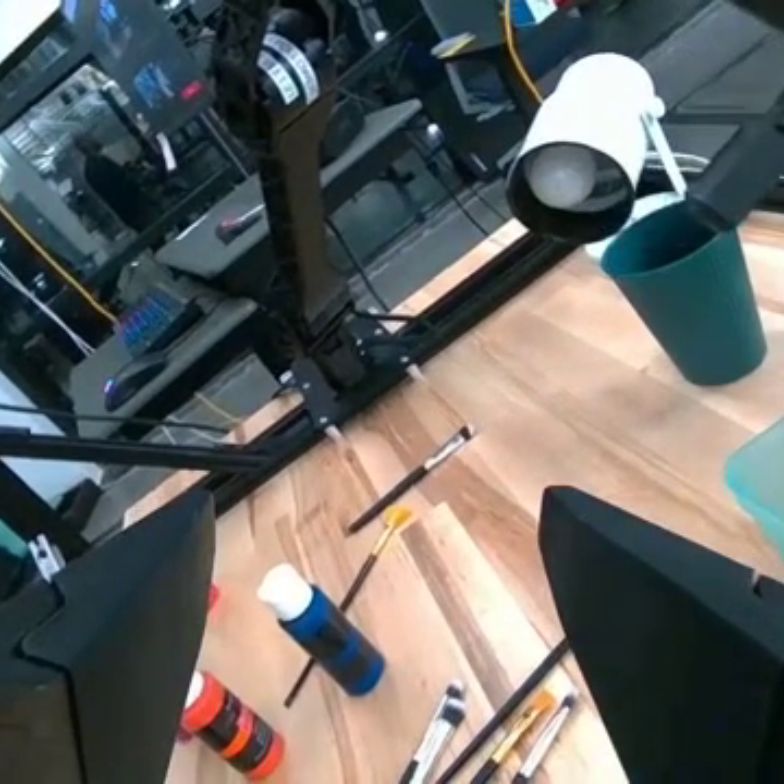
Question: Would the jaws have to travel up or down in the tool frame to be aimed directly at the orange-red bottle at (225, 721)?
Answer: down

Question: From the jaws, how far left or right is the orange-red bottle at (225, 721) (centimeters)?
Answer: left 7.1cm

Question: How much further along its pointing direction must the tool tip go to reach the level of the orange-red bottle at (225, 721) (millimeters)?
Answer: 239mm

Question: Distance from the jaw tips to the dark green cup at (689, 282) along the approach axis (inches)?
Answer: 12.7in

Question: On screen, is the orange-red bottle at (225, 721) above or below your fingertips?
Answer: below

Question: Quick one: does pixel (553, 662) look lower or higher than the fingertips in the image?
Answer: lower

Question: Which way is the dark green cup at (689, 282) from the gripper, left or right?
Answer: right

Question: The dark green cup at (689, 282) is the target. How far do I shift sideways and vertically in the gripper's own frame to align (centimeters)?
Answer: right 21.0cm, then down 3.1cm

